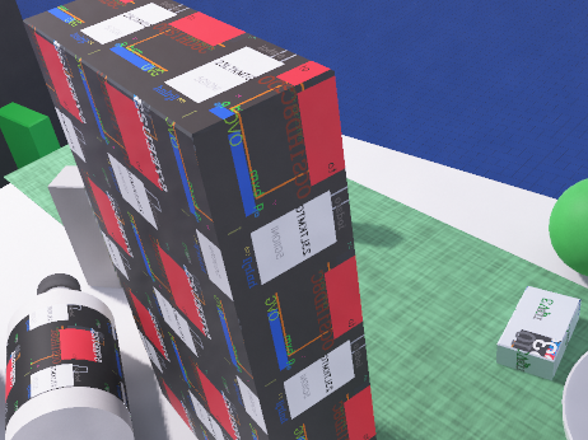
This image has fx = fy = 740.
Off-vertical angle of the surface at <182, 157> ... 0°
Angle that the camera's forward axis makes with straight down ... 54°
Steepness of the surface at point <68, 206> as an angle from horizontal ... 90°
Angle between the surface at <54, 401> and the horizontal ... 4°
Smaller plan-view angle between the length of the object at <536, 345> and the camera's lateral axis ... 59°
